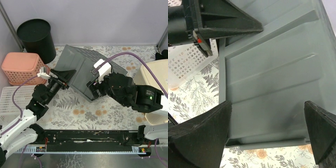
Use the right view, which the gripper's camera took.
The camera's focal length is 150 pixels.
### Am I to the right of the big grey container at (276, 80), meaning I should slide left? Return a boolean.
False

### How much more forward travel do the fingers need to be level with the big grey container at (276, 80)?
Approx. 1.8 inches.

